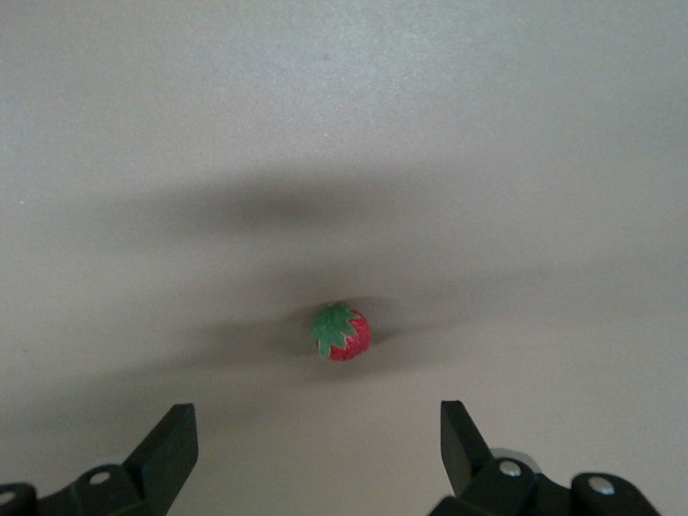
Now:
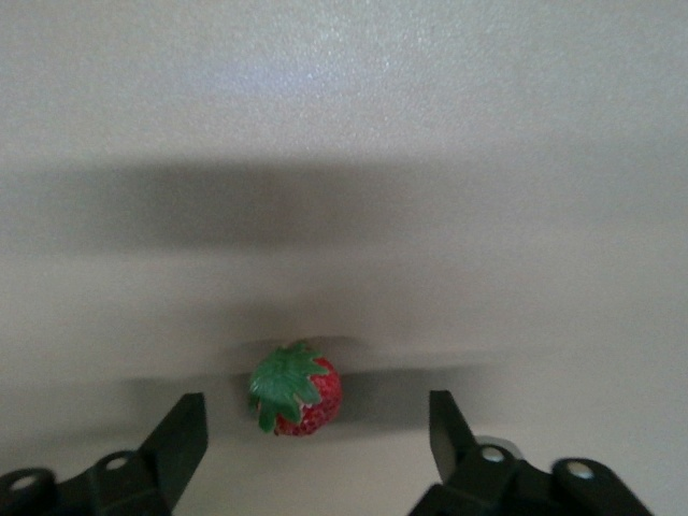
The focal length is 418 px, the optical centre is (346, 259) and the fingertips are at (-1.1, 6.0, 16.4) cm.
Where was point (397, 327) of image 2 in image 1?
[417, 289]
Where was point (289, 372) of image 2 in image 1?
[336, 319]
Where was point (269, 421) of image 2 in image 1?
[325, 350]
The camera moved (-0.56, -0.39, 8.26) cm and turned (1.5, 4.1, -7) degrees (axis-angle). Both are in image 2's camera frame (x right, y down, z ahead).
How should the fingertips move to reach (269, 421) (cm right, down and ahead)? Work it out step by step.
Match in image 1: (325, 350)
Lens distortion: small
Without the rotation = (325, 350) rotated by (-1.5, -4.1, 7) degrees = (283, 357)
Shift in y = 357 - 421 = -64 px
Pixels from centre = 357 - 259 = 98 px
Depth = (focal length * move down - pixels from centre * move ahead) / shift = (418 * (-0.39) - 98 * 8.26) / (-64) = (-163.02 - 809.48) / (-64) = -972.5 / (-64) = 15.2 cm
Right of the camera = (x - centre x) * depth / focal length = (269 - 346) * 15.2 / 418 = -2.8 cm
Down from the camera = (y - centre y) * depth / focal length = (421 - 259) * 15.2 / 418 = 5.9 cm
From the fingertips = (right, down, depth) - fingertips = (-2.8, 5.9, 15.2) - (-1.1, 6.0, 16.4) = (-1.7, -0.1, -1.2) cm
Between the fingers? yes
